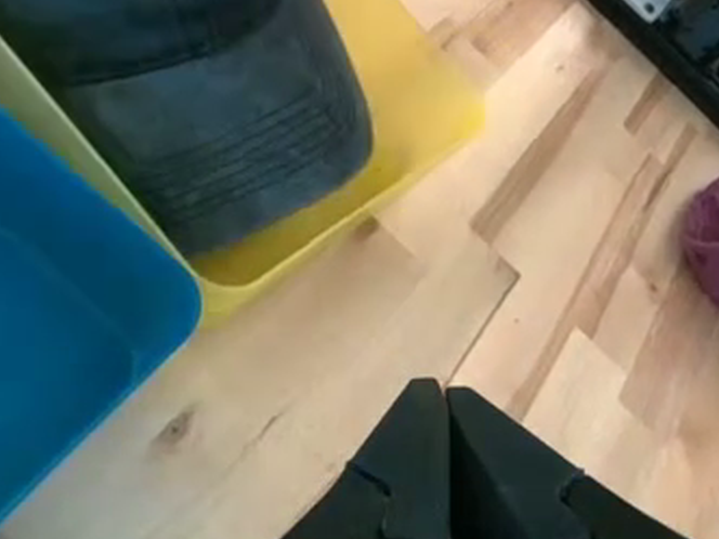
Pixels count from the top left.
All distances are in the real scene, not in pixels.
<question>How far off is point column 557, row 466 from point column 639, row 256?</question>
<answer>0.46 m</answer>
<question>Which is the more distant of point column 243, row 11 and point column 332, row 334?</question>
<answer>Point column 332, row 334</answer>
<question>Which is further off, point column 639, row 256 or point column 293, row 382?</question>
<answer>Point column 639, row 256</answer>
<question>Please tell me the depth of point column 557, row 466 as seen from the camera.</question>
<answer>0.08 m</answer>
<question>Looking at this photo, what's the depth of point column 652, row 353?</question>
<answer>0.46 m</answer>
